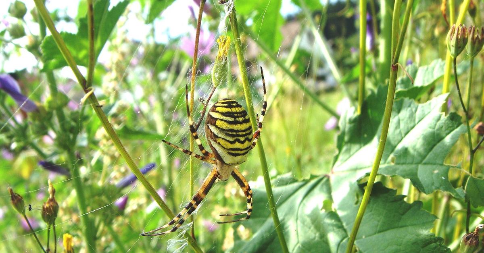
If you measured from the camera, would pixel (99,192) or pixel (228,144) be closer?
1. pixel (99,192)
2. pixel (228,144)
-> 2.
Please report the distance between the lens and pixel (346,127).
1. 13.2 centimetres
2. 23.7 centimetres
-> 1.
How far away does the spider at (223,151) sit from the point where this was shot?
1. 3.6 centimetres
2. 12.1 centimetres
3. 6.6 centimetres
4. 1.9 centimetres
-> 2.
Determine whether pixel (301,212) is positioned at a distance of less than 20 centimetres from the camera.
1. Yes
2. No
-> 1.
